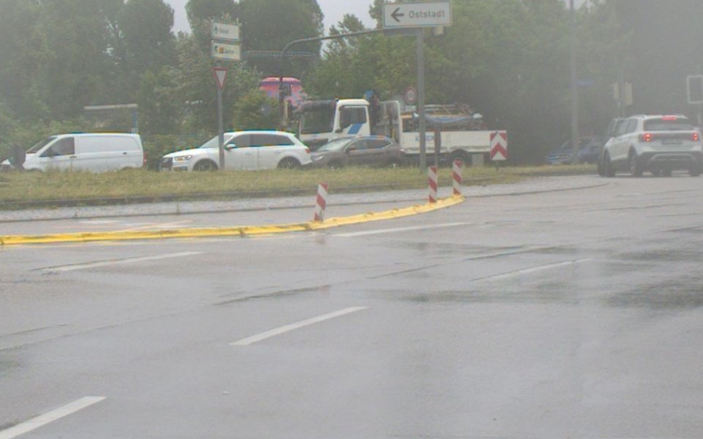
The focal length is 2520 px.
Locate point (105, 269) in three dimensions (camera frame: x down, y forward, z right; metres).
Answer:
(0.46, 23.22, -2.27)

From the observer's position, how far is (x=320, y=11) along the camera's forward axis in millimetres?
45775

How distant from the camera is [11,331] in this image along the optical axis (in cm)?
1706

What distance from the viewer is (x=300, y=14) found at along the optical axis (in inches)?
1796

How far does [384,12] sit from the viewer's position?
45755 millimetres

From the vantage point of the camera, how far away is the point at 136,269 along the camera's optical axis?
23.5m

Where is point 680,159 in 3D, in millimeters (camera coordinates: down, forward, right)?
(-1490, 63154, 8184)

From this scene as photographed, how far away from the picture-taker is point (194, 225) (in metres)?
31.1

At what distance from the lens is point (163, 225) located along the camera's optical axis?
1224 inches

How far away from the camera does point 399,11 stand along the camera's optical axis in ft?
149

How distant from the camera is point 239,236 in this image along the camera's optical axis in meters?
29.0
